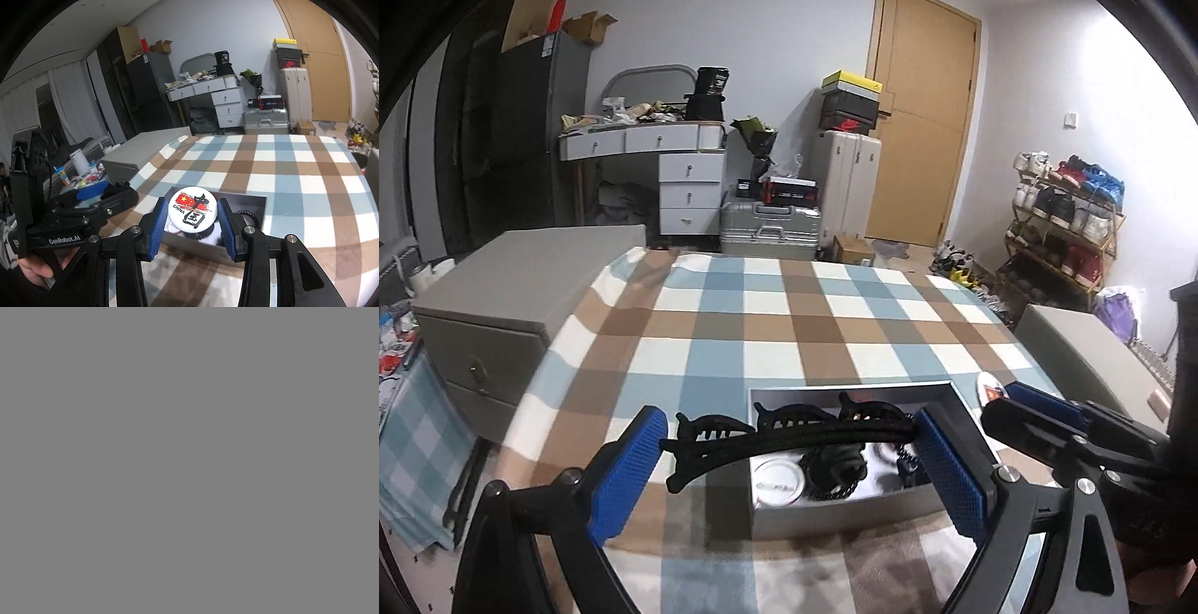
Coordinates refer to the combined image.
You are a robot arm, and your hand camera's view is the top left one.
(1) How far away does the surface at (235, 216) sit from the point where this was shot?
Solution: 9.1 cm
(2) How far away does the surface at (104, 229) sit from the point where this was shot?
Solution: 30.0 cm
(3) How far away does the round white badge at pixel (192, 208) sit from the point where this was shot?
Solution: 11.8 cm
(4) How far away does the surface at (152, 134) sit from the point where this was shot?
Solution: 79.4 cm
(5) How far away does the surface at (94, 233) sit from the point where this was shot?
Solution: 9.1 cm
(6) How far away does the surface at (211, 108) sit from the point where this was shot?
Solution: 200.0 cm
